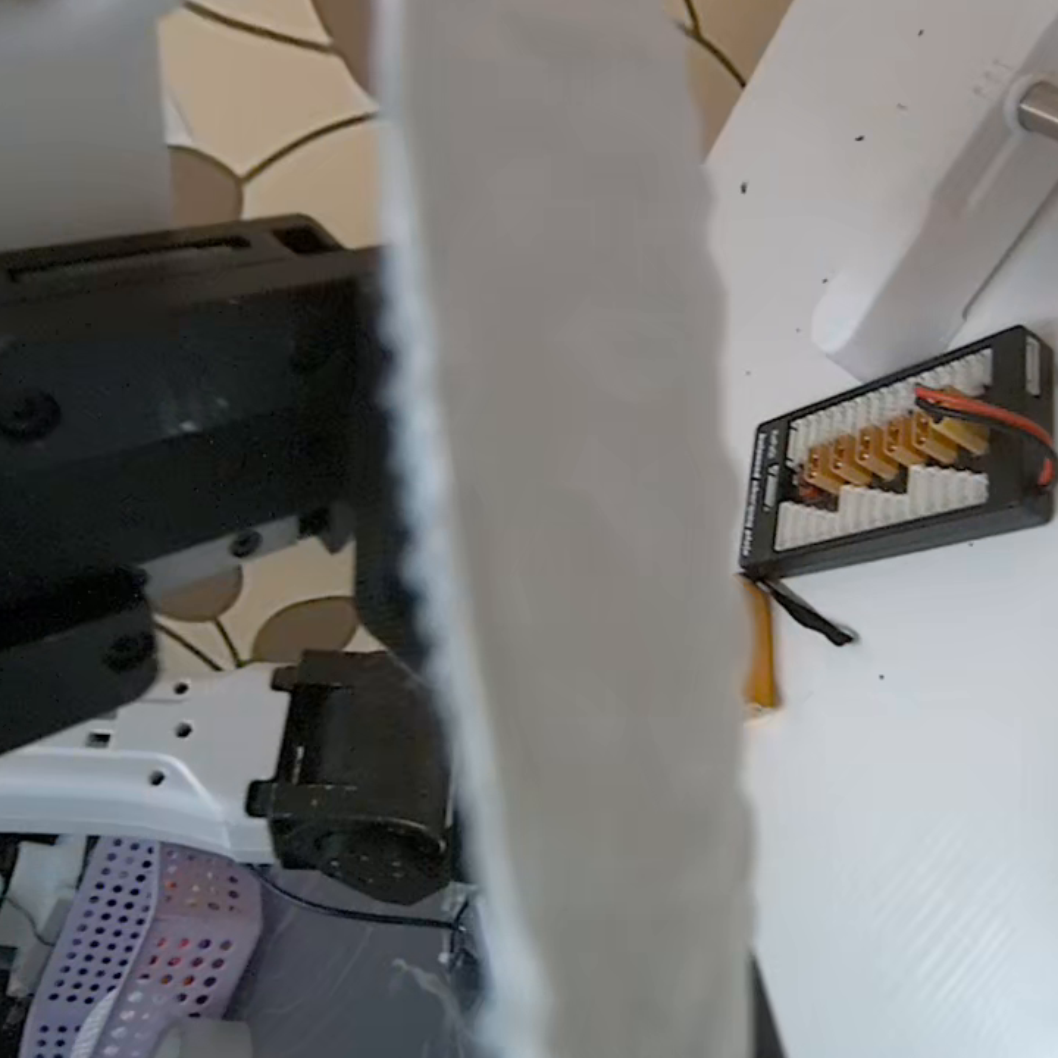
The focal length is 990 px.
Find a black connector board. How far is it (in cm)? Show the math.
Pixel: (897, 466)
Edges: (877, 380), (914, 549)
Apparent span = √((914 - 877)² + (549 - 380)²) = 173 px
True span ≈ 7.0 cm
Distance from the camera = focal length · true span / apparent span = 990 · 7.0 / 173 = 40.1 cm
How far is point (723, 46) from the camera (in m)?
0.694
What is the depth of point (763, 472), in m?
0.442
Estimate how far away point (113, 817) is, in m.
0.404
